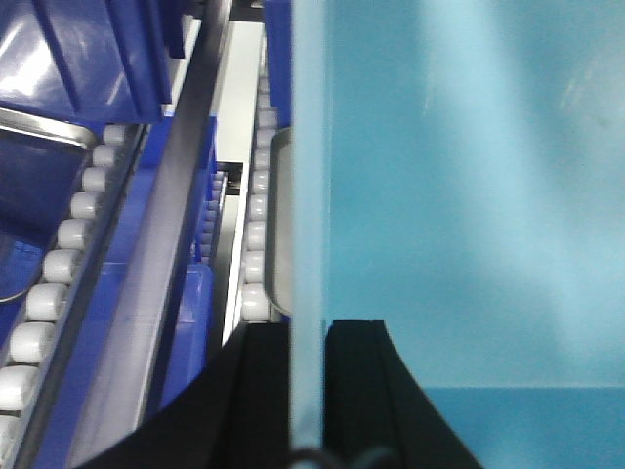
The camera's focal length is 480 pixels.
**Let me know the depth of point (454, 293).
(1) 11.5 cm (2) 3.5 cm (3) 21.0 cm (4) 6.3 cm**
3

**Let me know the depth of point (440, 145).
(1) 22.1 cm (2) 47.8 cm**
1

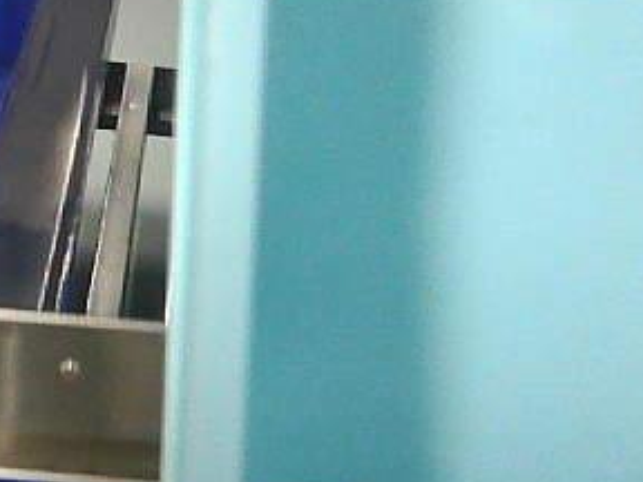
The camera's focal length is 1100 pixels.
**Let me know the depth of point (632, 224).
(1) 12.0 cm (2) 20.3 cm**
2

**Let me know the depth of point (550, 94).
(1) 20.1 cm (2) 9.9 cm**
1

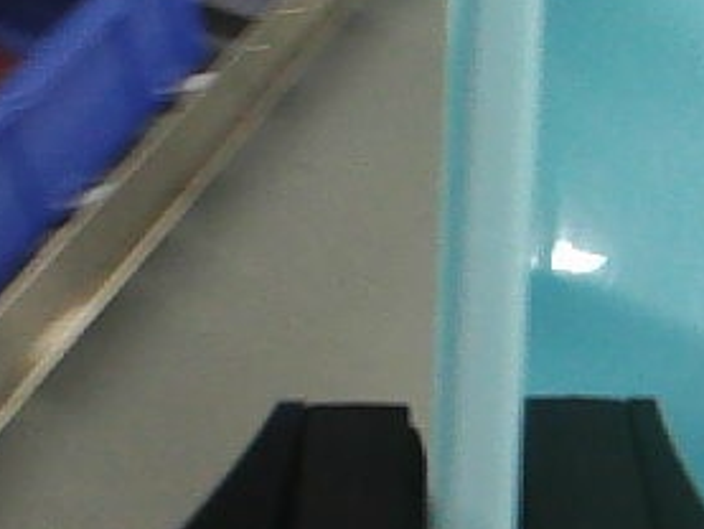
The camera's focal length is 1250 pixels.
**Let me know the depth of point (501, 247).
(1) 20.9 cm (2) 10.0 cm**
2

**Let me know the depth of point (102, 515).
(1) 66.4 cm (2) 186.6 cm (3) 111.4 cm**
3

